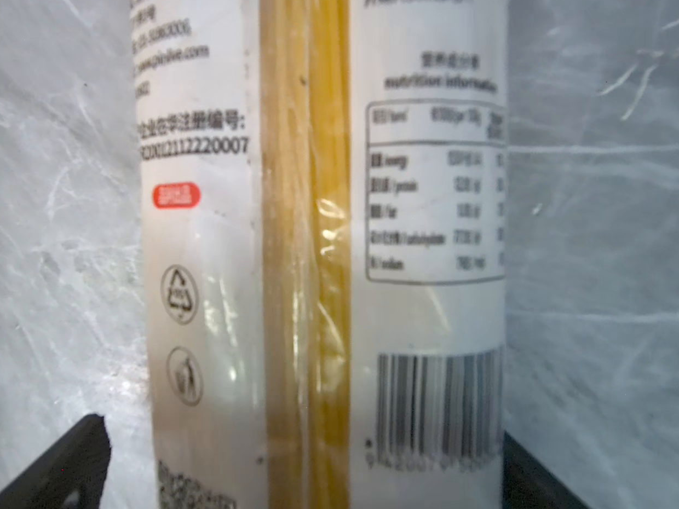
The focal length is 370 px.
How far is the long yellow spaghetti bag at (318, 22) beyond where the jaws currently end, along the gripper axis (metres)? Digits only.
0.011

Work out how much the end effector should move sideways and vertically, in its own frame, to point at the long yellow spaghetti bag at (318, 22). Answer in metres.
0.004 right, 0.089 up

